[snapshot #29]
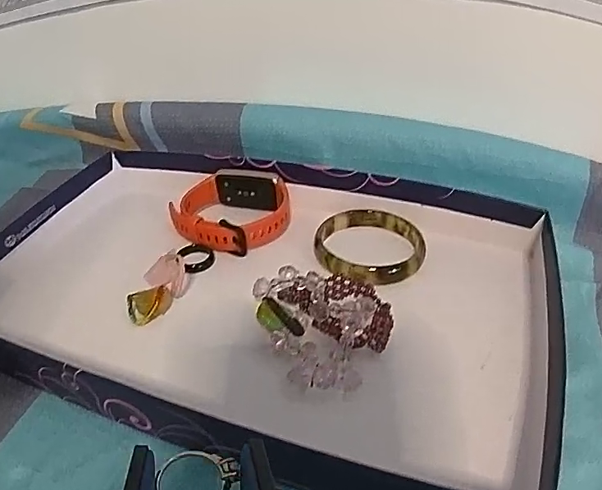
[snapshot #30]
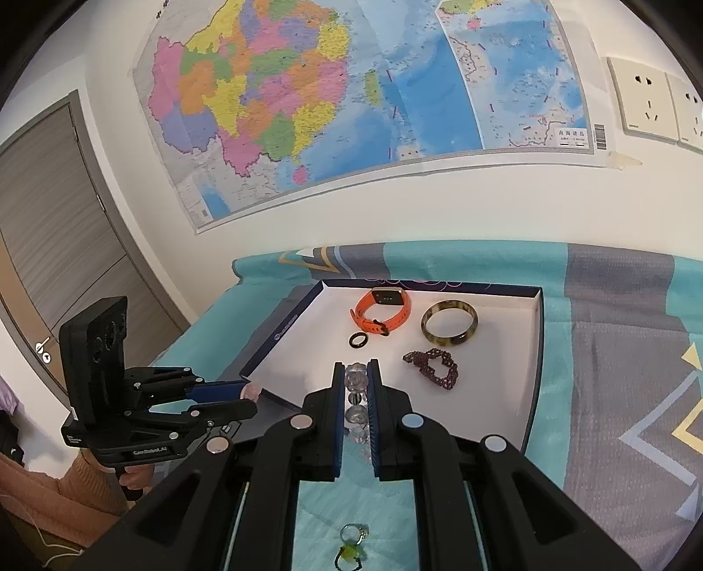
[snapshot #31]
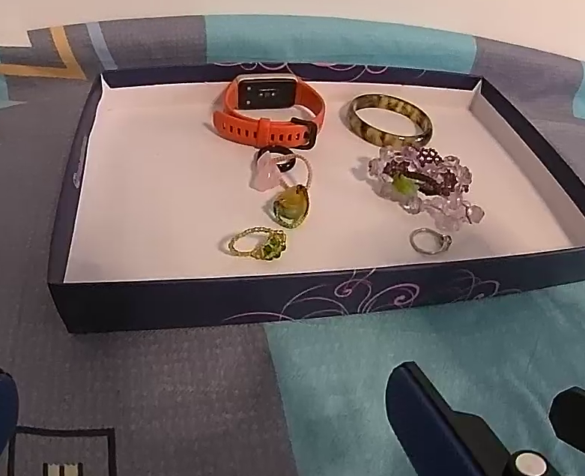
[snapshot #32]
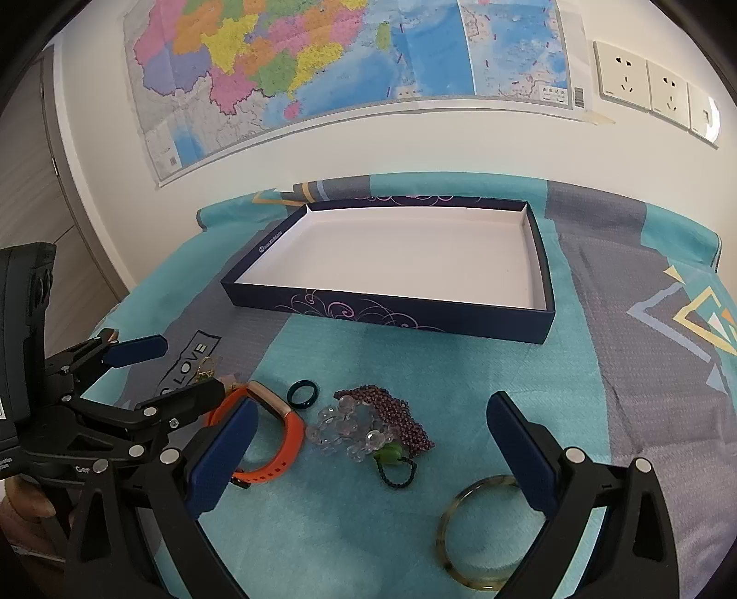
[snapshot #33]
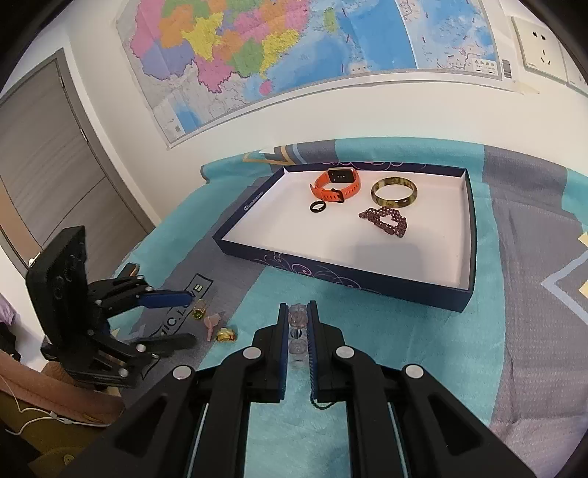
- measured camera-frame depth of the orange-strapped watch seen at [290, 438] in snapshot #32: 142 millimeters
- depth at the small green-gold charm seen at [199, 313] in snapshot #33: 241 millimeters
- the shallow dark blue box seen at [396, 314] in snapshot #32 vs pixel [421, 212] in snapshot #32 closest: the shallow dark blue box seen at [396, 314] in snapshot #32
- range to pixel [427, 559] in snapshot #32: 96 millimeters
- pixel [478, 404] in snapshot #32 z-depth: 154 millimeters
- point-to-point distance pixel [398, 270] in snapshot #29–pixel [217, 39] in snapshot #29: 233 millimeters
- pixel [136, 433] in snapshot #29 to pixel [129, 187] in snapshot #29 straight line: 211 millimeters
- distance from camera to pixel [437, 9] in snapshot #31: 377 millimeters
